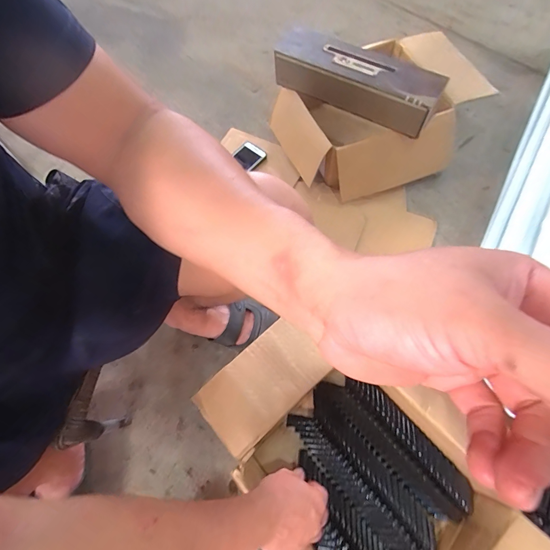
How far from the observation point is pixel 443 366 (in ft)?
0.393

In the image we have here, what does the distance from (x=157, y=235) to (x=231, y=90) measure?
3.284ft

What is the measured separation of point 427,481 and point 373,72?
82.1 centimetres

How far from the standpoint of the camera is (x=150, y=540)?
0.270m

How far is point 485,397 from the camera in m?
0.168

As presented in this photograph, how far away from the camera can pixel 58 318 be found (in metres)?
0.388

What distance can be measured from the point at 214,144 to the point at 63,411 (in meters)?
0.432

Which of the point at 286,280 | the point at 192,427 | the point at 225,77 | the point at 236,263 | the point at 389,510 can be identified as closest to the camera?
the point at 286,280

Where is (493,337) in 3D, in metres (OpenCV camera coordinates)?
(0.074, 0.021, 0.109)

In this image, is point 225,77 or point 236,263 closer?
point 236,263

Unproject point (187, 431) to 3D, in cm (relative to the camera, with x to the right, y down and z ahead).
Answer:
(-17.4, 31.3, 64.1)

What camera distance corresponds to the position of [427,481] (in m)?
0.562

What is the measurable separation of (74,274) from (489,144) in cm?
106.9

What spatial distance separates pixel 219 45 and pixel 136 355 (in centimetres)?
118.0

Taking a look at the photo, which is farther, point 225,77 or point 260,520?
point 225,77

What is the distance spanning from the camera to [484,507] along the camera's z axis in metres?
0.515

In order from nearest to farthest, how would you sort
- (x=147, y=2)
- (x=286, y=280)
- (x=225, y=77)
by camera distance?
(x=286, y=280) < (x=225, y=77) < (x=147, y=2)

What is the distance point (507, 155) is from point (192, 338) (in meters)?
0.965

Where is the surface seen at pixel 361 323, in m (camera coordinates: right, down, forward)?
(0.037, 0.021, 0.138)

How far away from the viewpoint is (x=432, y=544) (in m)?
0.534

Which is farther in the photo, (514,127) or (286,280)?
(514,127)

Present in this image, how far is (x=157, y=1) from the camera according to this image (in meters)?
1.474

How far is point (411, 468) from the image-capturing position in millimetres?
572
